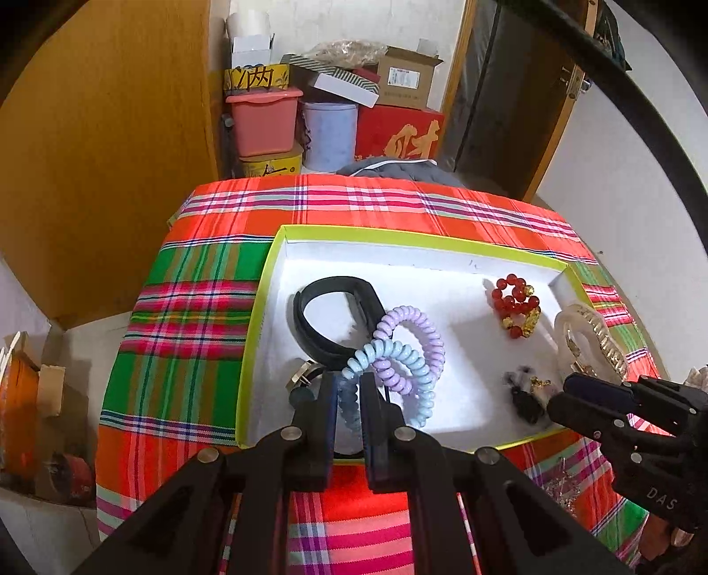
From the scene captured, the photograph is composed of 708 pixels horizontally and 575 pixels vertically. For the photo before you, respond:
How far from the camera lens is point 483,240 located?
0.26m

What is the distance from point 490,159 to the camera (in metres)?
1.58

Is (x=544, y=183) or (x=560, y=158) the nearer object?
(x=560, y=158)

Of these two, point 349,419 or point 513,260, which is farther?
point 513,260

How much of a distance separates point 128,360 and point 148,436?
0.190ft

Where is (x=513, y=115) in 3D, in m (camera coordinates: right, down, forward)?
(1.129, -1.349, 1.281)

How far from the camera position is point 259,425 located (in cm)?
12.8

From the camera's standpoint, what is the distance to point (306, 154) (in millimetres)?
830

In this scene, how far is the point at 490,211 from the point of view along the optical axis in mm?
308

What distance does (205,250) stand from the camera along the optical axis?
0.680 ft

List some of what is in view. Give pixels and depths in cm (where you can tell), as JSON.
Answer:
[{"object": "red bead bracelet", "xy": [516, 305]}, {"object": "black band", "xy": [336, 310]}, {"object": "red box", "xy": [398, 133], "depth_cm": 90.6}, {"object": "wooden wardrobe", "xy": [111, 133]}, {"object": "pink bin", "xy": [263, 124], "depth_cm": 62.2}, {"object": "blue coil tie", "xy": [396, 354]}]

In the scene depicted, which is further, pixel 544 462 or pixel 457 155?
pixel 457 155

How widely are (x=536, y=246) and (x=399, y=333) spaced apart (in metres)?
0.25

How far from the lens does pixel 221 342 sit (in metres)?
0.16

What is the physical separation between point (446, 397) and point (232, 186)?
0.31 metres

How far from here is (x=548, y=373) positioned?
0.17 m

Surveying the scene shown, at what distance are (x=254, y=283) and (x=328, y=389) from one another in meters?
0.12

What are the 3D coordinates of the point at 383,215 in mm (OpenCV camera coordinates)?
(33, -95, 263)
